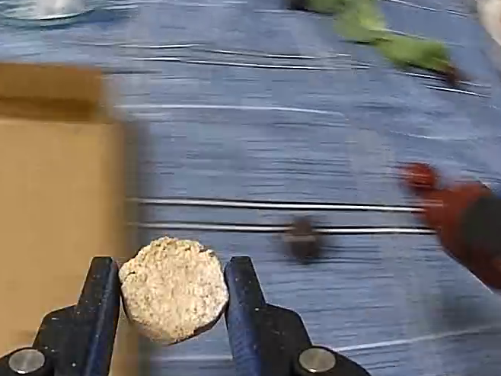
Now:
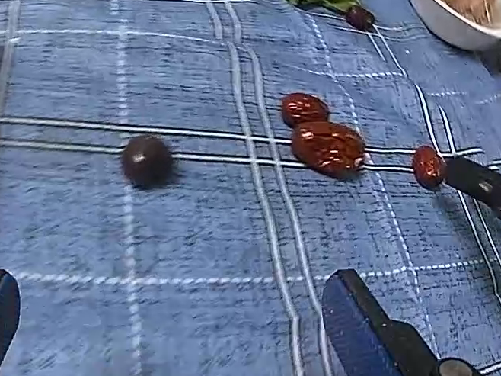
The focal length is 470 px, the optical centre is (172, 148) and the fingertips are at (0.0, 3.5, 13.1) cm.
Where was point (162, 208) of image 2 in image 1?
[319, 282]
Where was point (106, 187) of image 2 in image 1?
[266, 265]
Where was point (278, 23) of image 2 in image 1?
[386, 89]
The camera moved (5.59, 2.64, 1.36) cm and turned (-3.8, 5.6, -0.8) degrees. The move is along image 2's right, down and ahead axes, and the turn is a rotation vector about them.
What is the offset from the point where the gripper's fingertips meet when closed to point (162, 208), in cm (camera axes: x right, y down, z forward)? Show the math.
In image 1: (319, 282)
Lens distortion: too large to triangulate
Depth ≈ 22.4 cm
Right of the camera = (x − centre x) × depth ÷ focal length = (162 − 172) × 22.4 ÷ 470 = -0.5 cm
Down from the camera = (y − centre y) × depth ÷ focal length = (208 − 148) × 22.4 ÷ 470 = 2.9 cm
From the fingertips = (right, down, depth) − fingertips = (-0.5, 2.9, 22.4) − (0.0, 3.5, 13.1) = (-0.5, -0.6, 9.3) cm
Would closing now pinch that exact spot? no
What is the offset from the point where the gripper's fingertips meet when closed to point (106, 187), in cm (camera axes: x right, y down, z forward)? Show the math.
In image 1: (266, 265)
Lens distortion: small
Without the rotation = (266, 265) rotated by (3.8, -5.6, 0.8) degrees = (217, 232)
Parallax in x = 217 − 106 = 111 px
Pixels from centre = 217 − 172 = 45 px
Depth = (focal length × move right − pixels from centre × move ahead) ÷ parallax = (470 × 5.59 − 45 × 1.36) ÷ 111 = (2627.3 − 61.2) ÷ 111 = 2566.1 ÷ 111 = 23.1 cm
Right of the camera = (x − centre x) × depth ÷ focal length = (106 − 172) × 23.1 ÷ 470 = -3.2 cm
Down from the camera = (y − centre y) × depth ÷ focal length = (187 − 148) × 23.1 ÷ 470 = 1.9 cm
From the fingertips = (right, down, depth) − fingertips = (-3.2, 1.9, 23.1) − (0.0, 3.5, 13.1) = (-3.2, -1.6, 10.0) cm
Would closing now pinch that exact spot? no
